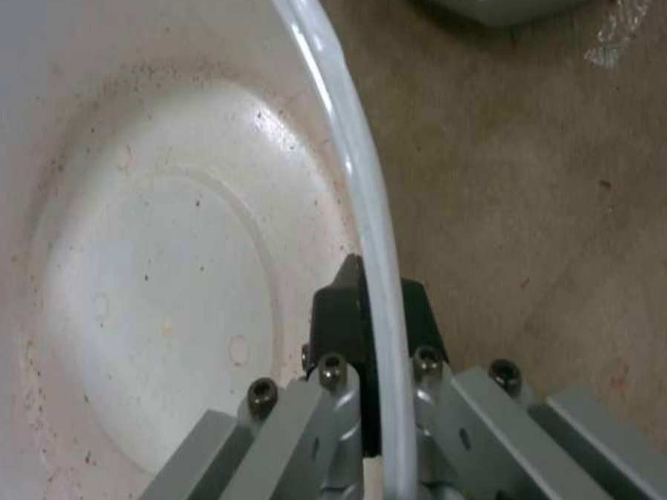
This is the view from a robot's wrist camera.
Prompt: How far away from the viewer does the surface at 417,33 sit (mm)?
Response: 615 millimeters

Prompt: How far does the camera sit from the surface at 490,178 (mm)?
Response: 609 millimeters

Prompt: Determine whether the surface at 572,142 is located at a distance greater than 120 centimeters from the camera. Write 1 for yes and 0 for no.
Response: 0

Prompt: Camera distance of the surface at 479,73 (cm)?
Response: 59.7 centimeters

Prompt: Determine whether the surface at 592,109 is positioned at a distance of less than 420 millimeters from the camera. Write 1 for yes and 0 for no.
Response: 0

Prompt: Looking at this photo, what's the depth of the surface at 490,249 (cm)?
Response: 62.4 centimeters

